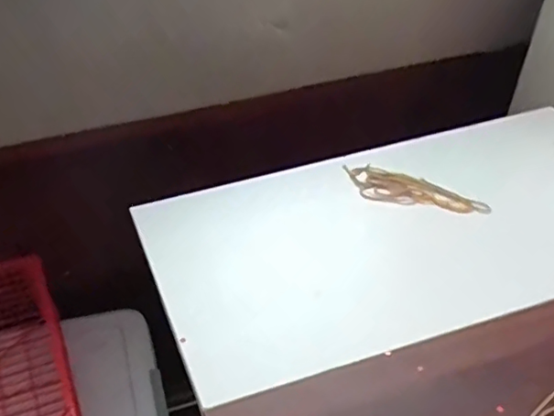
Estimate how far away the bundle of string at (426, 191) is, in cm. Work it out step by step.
Opposite edges: (348, 176), (491, 212)
Physical size ~ 16.6 cm
Size in the image = sqrt((491 - 348)**2 + (212 - 176)**2) = 147 px
Focal length ~ 570 px
Depth = focal length * physical size / size in the image = 570 * 16.6 / 147 = 64.4 cm
